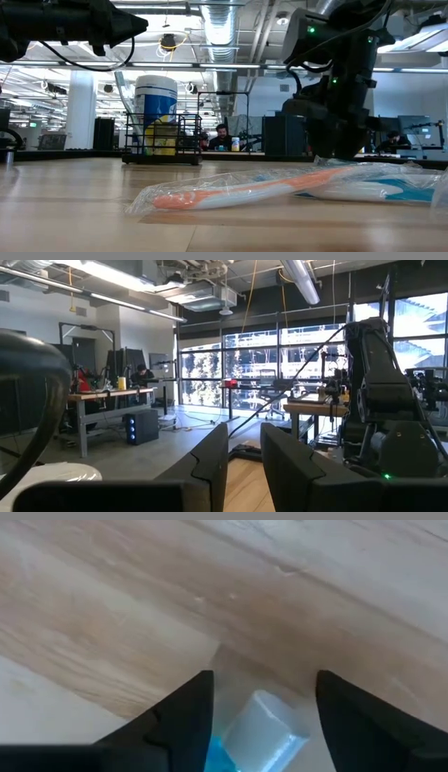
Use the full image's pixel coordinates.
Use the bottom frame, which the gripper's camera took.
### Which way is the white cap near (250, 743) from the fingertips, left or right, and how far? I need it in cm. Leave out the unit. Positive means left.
0.5

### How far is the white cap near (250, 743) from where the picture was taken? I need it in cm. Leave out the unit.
9.6

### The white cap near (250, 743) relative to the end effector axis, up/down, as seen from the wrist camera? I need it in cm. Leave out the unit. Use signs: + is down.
1.2

